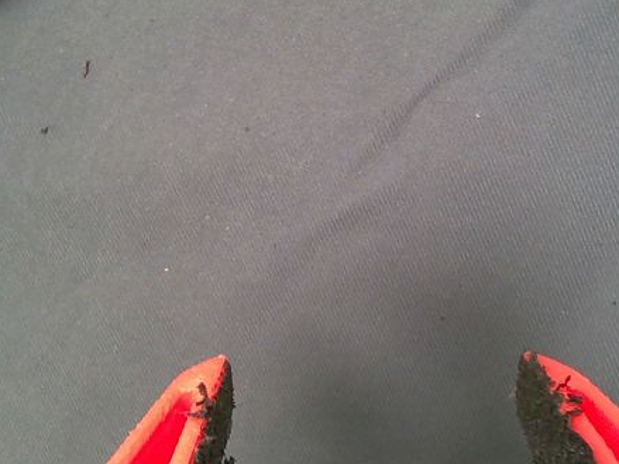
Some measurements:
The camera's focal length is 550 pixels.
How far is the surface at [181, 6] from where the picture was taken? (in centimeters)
Looks like 16 cm.
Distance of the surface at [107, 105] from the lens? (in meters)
About 0.16 m from the camera.
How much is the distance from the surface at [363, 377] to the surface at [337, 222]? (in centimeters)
Roughly 5 cm in a straight line.
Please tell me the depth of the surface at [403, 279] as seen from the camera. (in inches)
About 6 in from the camera.
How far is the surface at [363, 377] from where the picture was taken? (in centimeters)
I'd estimate 16 cm.
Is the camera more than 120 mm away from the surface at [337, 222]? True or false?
True.
